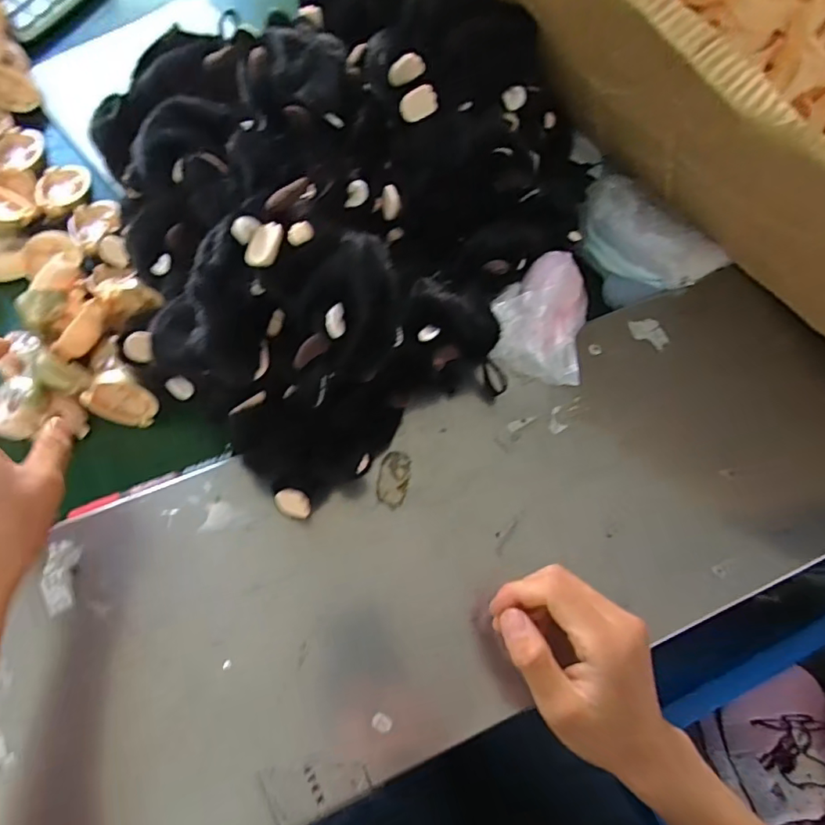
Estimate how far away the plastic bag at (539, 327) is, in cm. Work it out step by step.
Edge pixels: (554, 251), (554, 386)
True size ≈ 10.7 cm
Size in the image = 386 − 251 = 135 px
Focal length ≈ 520 px
Distance = focal length × true size / size in the image = 520 × 10.7 / 135 = 41.2 cm
